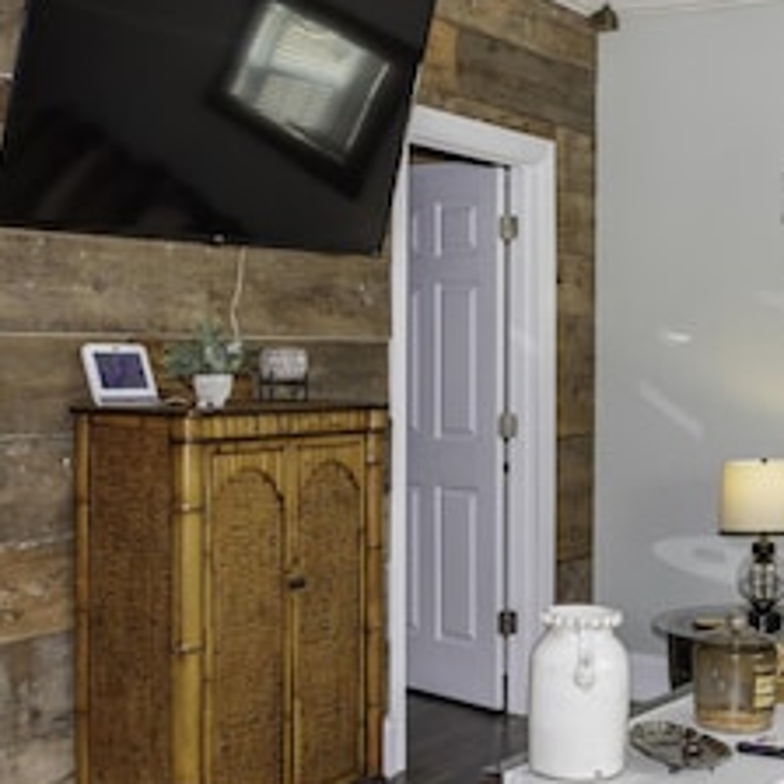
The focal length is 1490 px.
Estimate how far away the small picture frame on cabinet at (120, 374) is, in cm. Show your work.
Edges: (84, 374), (155, 374)
True span ≈ 17.0 cm
Apparent span = 155 - 84 = 71 px
Distance from the camera = focal length * true span / apparent span = 1490 * 17.0 / 71 = 356.8 cm
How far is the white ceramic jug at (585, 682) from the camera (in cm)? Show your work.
Edges: (578, 604), (578, 782)
True span ≈ 31.2 cm
Apparent span = 782 - 604 = 178 px
Distance from the camera = focal length * true span / apparent span = 1490 * 31.2 / 178 = 261.2 cm
